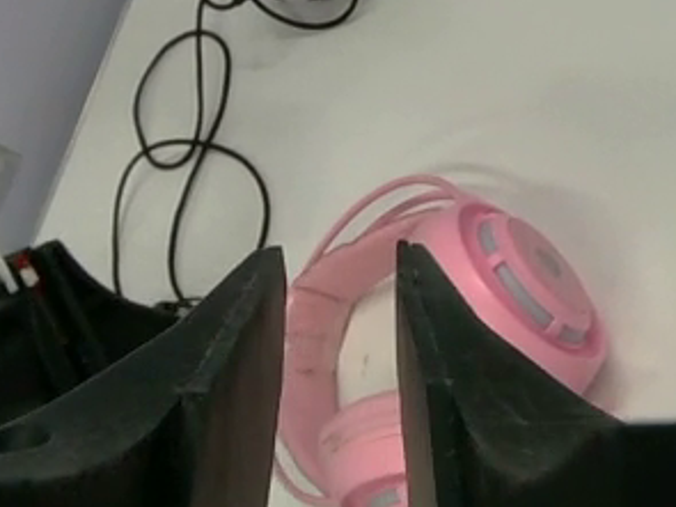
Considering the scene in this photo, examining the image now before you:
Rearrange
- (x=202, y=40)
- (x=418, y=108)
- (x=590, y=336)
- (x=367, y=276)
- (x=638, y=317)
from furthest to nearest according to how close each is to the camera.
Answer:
1. (x=202, y=40)
2. (x=418, y=108)
3. (x=367, y=276)
4. (x=638, y=317)
5. (x=590, y=336)

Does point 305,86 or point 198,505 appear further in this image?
point 305,86

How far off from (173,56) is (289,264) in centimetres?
27.3

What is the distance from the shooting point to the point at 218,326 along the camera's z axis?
0.108m

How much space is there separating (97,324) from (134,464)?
0.410 m

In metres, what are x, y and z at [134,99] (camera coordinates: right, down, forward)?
(-0.181, -0.137, 0.802)

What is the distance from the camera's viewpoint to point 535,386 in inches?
3.47

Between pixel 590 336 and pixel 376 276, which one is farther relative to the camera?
pixel 376 276

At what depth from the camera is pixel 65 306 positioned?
17.64 inches

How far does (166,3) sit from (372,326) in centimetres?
42.2

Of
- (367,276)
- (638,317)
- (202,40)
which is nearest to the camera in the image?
(638,317)

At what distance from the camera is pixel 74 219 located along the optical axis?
2.650 ft

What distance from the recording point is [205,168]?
703 mm

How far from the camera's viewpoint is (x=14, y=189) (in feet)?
2.921

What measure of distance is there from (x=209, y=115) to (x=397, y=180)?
21.6cm

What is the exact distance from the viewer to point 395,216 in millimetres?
528

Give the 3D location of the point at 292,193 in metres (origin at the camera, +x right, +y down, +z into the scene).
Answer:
(-0.031, -0.042, 0.629)

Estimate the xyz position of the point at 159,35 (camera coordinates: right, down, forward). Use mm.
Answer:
(-162, -197, 809)

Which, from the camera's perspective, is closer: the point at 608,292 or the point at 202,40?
the point at 608,292

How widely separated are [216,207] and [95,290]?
226 millimetres

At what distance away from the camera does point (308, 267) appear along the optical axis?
1.806 ft

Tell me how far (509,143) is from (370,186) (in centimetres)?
10.4

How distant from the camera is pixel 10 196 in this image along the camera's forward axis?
2.920 ft
